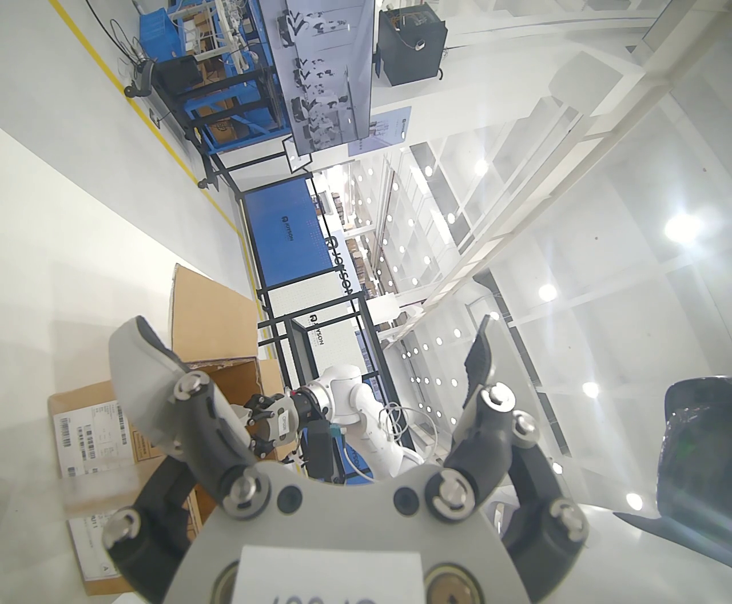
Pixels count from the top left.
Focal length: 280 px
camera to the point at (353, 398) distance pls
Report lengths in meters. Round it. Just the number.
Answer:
0.50
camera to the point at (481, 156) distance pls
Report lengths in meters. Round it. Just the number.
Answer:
4.26
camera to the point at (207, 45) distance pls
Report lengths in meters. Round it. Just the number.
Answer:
2.28
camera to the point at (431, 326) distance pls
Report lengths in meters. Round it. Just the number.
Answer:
6.46
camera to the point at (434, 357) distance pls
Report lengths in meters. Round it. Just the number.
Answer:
6.33
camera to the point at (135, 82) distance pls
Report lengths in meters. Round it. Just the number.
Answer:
1.80
